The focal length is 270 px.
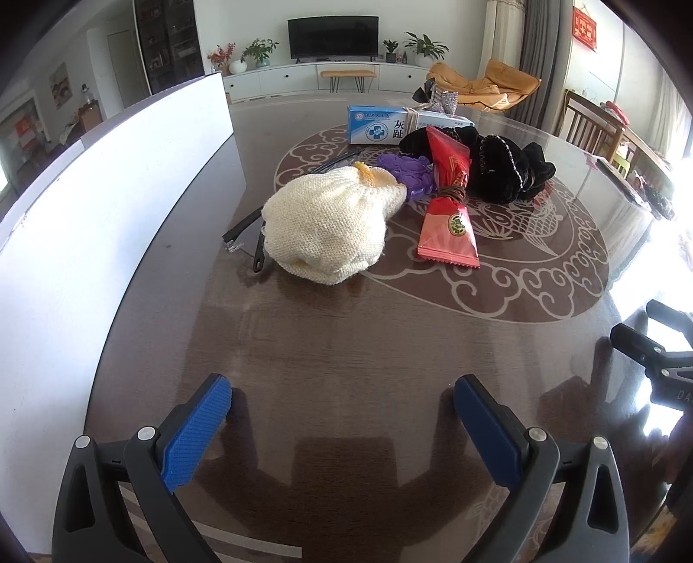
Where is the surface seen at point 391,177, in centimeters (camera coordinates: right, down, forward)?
(3.7, -8.8, 17.4)

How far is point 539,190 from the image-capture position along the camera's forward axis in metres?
0.18

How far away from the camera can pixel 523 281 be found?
14.5cm

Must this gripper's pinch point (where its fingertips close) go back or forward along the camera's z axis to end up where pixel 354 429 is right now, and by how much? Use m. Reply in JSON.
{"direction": "back", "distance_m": 0.027}

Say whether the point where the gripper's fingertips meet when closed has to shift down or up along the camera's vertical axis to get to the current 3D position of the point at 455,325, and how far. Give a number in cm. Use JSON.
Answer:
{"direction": "up", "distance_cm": 2.2}

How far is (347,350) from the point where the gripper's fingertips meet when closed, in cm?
1.3

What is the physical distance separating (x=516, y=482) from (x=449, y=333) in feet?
0.28

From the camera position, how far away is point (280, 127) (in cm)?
29.6

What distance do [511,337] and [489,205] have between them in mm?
125

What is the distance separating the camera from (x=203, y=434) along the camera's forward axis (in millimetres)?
79

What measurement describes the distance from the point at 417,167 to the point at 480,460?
198mm

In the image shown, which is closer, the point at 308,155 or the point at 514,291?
the point at 514,291

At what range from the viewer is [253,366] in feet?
0.39

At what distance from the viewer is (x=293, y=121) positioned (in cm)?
31.0

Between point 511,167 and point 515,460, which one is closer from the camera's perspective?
point 515,460

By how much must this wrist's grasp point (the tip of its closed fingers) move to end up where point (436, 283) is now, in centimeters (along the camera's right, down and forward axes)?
(5.6, -4.4, 1.4)

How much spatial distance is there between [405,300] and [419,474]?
8.7cm

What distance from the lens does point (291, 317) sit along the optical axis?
0.14 meters

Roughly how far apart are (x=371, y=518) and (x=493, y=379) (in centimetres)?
8.6

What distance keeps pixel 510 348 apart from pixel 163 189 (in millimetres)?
282

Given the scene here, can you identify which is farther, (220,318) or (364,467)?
(220,318)

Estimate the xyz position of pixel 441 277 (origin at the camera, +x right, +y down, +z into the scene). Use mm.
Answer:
(59, -13, 147)

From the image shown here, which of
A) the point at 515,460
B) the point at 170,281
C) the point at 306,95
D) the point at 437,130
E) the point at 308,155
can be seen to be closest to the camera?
the point at 515,460

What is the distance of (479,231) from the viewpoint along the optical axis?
0.17 meters

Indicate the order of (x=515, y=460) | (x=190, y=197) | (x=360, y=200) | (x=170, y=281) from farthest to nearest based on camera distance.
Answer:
1. (x=190, y=197)
2. (x=170, y=281)
3. (x=360, y=200)
4. (x=515, y=460)

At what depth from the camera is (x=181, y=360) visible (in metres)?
0.12

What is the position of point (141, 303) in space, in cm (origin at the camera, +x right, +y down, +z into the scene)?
(-13.2, 0.2, 14.2)
